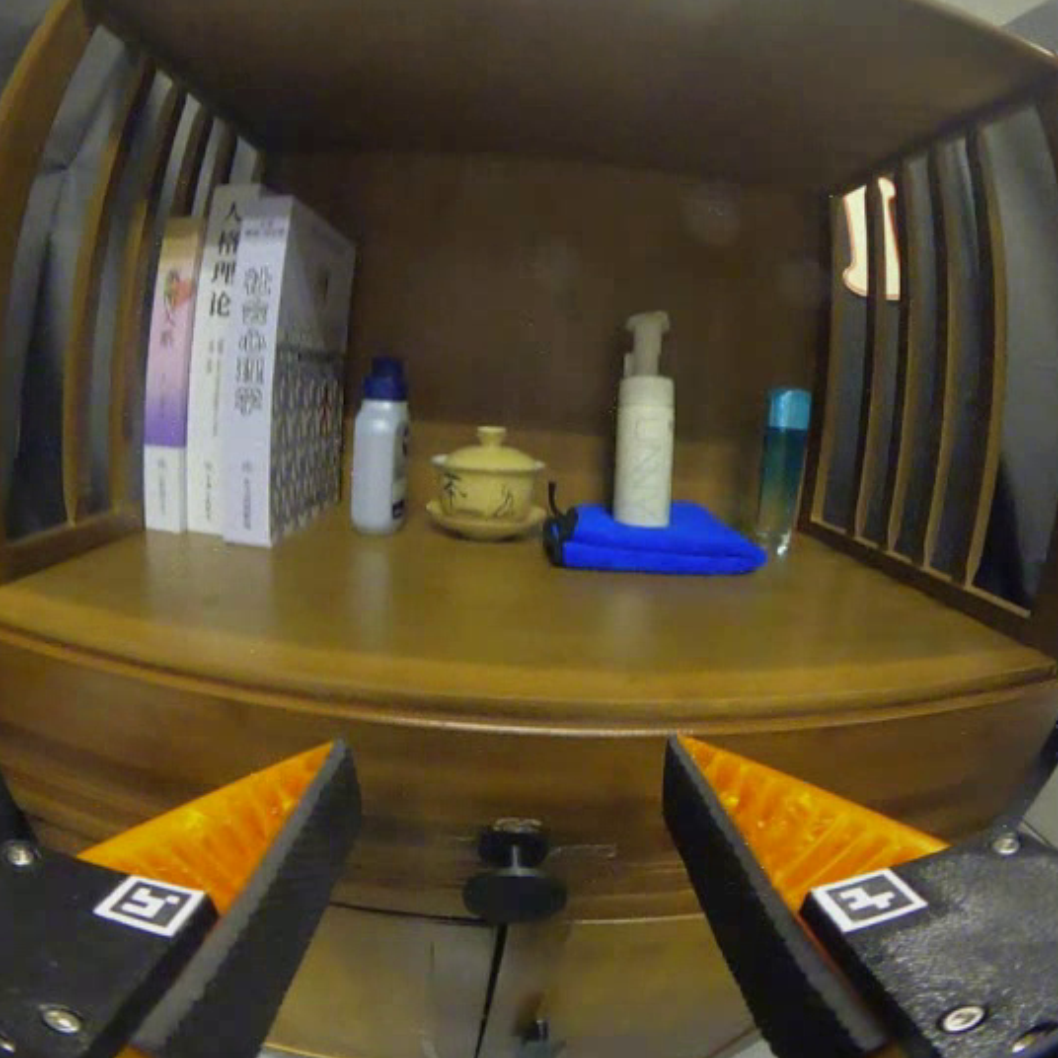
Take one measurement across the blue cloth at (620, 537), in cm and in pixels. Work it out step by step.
Actual size ≈ 13.4 cm
Edges: (547, 537), (745, 537)
Size in pixels = 745 - 547 = 198 px
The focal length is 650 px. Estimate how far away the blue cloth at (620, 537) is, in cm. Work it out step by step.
Depth = focal length · actual size / size in pixels = 650 · 13.4 / 198 = 44.0 cm
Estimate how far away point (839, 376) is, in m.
0.512
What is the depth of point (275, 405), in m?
0.381
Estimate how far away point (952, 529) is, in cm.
34.3
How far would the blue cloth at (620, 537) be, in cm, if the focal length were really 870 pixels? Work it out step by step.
Depth = focal length · actual size / size in pixels = 870 · 13.4 / 198 = 58.9 cm
